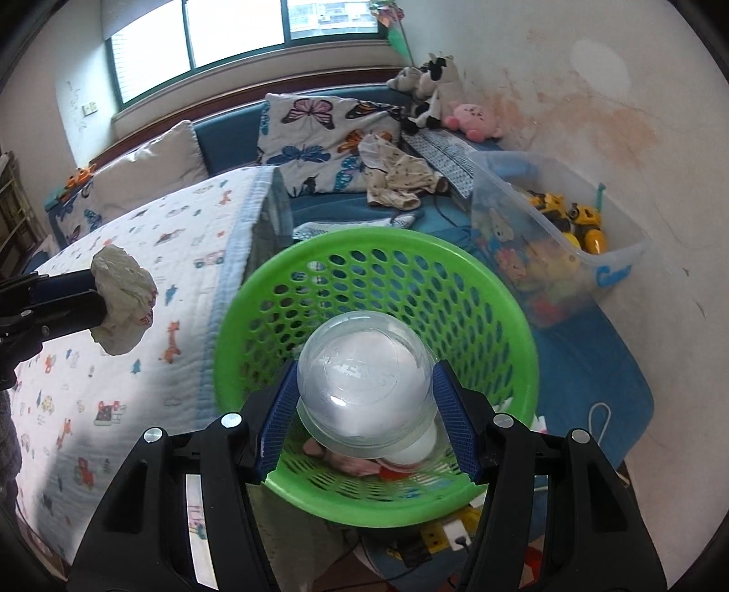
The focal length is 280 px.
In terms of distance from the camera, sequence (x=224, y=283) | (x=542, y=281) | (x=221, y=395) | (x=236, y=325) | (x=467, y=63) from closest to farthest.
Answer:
(x=221, y=395) < (x=236, y=325) < (x=224, y=283) < (x=542, y=281) < (x=467, y=63)

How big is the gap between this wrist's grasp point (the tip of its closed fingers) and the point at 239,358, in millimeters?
137

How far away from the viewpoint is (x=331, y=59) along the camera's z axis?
133.8 cm

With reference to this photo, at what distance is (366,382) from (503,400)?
15.9 centimetres

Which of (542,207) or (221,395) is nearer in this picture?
(221,395)

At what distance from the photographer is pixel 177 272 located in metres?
0.30

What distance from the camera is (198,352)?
0.727ft

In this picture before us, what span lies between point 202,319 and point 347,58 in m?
1.91

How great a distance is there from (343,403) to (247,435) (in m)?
0.06

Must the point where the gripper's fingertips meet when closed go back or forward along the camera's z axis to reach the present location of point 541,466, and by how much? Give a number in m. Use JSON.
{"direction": "back", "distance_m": 0.071}

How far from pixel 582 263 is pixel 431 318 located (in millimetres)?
320

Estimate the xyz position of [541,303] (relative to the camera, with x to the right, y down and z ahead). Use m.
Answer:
(0.379, 0.020, 0.525)

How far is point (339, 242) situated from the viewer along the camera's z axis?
0.29 metres

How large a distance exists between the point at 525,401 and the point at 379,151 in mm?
995

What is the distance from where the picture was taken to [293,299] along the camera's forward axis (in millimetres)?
294

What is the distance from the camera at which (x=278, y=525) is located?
0.15 metres

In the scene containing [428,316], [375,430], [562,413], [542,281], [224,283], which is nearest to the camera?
[375,430]

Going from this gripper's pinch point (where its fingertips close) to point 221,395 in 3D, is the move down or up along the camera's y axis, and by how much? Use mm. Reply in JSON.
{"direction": "down", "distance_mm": 39}

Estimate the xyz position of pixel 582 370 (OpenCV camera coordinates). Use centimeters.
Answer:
(47.5, 16.8, 46.6)

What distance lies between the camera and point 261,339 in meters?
0.25

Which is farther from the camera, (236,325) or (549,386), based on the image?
(549,386)

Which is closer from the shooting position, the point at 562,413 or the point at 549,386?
the point at 562,413

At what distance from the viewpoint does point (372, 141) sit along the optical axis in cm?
97.0

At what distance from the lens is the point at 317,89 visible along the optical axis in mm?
1135

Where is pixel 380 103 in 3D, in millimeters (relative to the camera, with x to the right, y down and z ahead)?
(59, -854, 1050)

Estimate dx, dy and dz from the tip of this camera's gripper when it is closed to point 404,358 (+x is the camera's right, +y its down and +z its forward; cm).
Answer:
(1.7, -0.6, 0.2)

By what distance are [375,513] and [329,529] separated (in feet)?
0.78
